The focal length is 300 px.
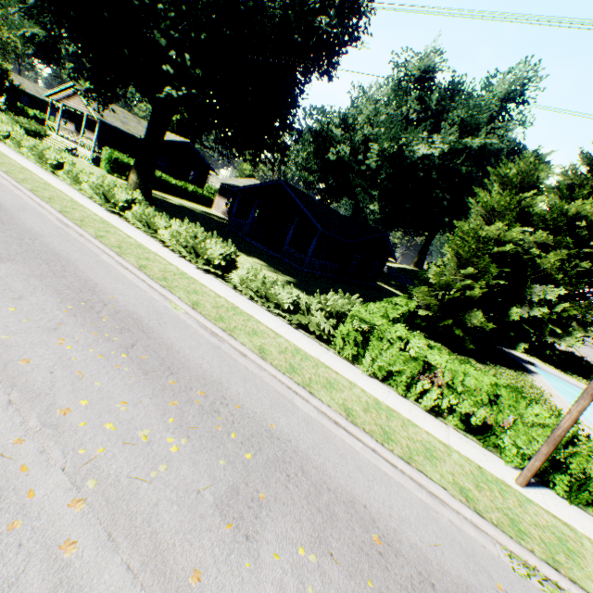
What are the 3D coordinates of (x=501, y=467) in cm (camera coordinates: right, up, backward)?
(518, -432, -749)

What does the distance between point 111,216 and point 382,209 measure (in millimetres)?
30491

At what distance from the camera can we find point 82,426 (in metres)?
4.00

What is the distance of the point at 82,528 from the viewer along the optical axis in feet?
9.86

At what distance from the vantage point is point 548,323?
32.1 meters

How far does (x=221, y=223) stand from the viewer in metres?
30.2

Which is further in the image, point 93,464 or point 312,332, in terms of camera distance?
point 312,332

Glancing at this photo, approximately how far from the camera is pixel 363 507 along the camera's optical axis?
4.71 m

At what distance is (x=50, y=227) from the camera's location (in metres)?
10.2

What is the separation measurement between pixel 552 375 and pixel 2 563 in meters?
39.4

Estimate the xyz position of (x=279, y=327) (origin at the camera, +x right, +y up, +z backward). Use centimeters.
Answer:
(-58, -105, -1006)

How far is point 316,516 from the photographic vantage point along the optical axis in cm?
421

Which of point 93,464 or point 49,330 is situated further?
point 49,330

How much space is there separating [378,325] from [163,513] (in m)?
8.16

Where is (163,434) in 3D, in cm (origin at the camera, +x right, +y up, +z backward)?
(-198, -205, -442)

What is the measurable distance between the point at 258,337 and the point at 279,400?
255 centimetres

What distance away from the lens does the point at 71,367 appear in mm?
4875

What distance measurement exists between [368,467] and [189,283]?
26.1ft

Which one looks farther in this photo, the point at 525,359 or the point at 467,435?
the point at 525,359

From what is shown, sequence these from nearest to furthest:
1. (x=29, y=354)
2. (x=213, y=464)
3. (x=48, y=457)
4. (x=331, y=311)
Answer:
(x=48, y=457) → (x=213, y=464) → (x=29, y=354) → (x=331, y=311)

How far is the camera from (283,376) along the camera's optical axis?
719 cm

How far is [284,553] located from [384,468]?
289 centimetres

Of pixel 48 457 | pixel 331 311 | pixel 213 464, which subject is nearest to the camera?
pixel 48 457
